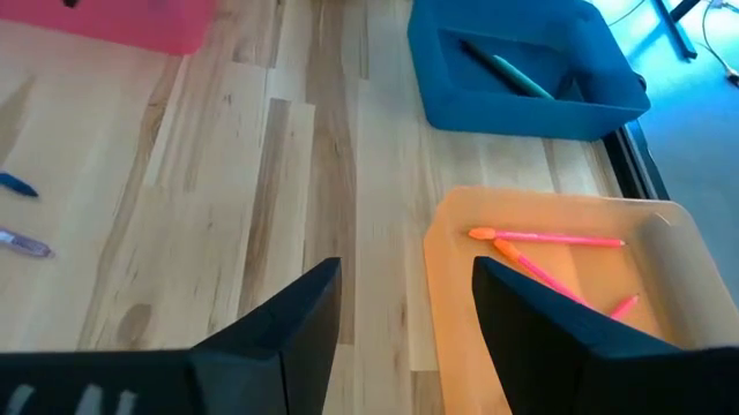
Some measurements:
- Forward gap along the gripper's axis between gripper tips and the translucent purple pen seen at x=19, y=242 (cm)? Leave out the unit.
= 13.2
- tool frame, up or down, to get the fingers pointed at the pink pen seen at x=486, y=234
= down
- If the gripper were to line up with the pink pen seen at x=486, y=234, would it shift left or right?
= right
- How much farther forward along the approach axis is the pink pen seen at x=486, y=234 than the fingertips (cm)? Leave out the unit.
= 22.7
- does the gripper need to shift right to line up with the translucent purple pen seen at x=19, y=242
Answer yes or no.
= no
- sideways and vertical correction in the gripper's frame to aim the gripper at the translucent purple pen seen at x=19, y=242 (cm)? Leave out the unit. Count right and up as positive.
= -25.5, -5.5
